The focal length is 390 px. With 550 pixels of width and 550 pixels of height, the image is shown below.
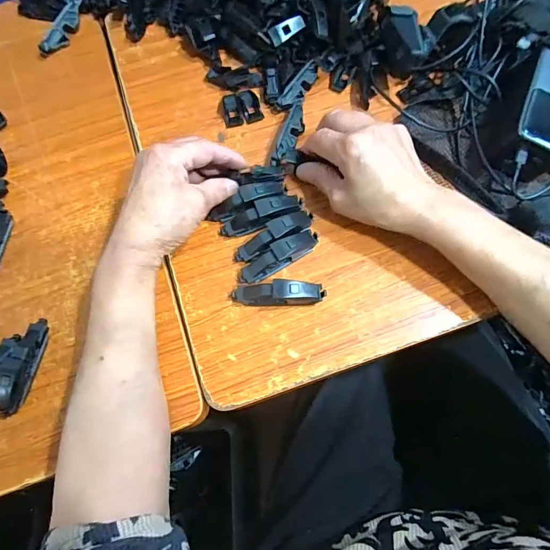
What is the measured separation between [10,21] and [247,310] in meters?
0.494

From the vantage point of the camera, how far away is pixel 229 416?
61.6cm

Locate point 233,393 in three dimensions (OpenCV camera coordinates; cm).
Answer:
(-3.5, 9.9, 32.2)

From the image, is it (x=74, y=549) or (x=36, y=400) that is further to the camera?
(x=36, y=400)

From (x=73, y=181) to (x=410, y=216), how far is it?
1.113 ft

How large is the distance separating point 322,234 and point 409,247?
81 millimetres

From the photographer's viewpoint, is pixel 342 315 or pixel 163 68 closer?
pixel 342 315

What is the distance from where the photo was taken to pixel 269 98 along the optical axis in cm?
42.2

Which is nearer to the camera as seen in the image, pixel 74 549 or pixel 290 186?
pixel 74 549

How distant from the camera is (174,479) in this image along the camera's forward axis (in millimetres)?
668

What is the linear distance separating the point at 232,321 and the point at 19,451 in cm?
20.5

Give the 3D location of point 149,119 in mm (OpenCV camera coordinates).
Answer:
(-137, -171, 427)

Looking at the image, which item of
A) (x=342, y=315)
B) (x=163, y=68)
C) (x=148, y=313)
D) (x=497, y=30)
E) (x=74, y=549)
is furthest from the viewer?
(x=163, y=68)

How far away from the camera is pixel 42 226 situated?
1.283 ft

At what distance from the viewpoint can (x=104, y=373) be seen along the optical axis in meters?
0.279

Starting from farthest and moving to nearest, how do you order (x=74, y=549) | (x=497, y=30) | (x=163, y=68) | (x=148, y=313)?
1. (x=163, y=68)
2. (x=497, y=30)
3. (x=148, y=313)
4. (x=74, y=549)

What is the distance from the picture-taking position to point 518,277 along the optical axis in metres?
0.290

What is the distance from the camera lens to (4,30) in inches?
19.29

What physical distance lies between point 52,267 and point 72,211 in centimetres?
6.2

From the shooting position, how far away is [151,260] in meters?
0.312

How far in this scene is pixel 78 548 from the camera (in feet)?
0.767

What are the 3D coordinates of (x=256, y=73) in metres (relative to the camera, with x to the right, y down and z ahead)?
(-0.021, -0.228, 0.440)

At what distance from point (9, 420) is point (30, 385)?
0.031 meters
